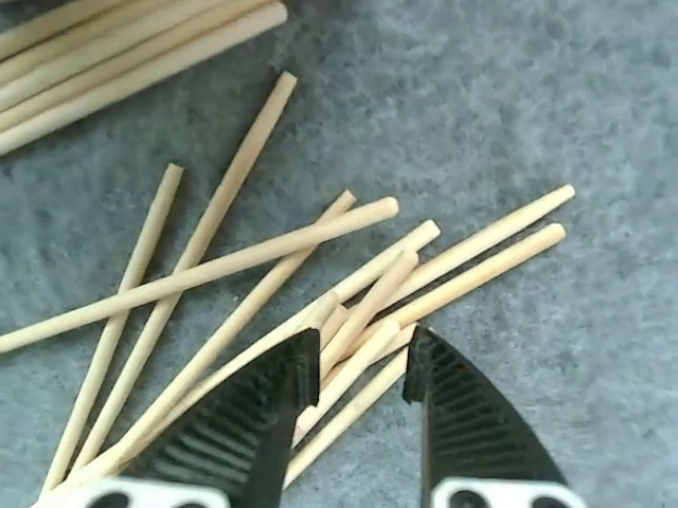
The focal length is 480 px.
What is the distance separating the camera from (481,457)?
0.084 metres

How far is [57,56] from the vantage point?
13.8cm

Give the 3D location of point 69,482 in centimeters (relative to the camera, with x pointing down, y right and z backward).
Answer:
(8.5, -10.5, -17.7)

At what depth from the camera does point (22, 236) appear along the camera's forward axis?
0.160m

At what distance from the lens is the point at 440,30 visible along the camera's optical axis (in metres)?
0.129

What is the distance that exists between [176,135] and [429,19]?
8.0cm

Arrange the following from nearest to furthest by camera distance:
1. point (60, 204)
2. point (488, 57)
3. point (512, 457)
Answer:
point (512, 457) < point (488, 57) < point (60, 204)

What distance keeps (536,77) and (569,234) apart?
0.045m

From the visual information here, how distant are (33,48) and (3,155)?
0.037m

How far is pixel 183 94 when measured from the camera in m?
0.141

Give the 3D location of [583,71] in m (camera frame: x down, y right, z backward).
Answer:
(-0.049, 0.062, -0.127)

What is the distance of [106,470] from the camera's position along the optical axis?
0.169m

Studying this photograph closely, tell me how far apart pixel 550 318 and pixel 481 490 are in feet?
0.281

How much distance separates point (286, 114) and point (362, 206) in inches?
1.38

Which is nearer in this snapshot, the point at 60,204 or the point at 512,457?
the point at 512,457

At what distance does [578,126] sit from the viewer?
13.1cm

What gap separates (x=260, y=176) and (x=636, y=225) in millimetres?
110

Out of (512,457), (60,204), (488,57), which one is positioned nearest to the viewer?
(512,457)

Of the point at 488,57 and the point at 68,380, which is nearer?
the point at 488,57

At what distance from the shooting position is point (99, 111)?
14.6cm

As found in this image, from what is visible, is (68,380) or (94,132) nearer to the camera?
(94,132)

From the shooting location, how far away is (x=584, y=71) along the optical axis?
0.418 feet

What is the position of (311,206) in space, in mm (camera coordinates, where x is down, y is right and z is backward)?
(-15, -12, -146)
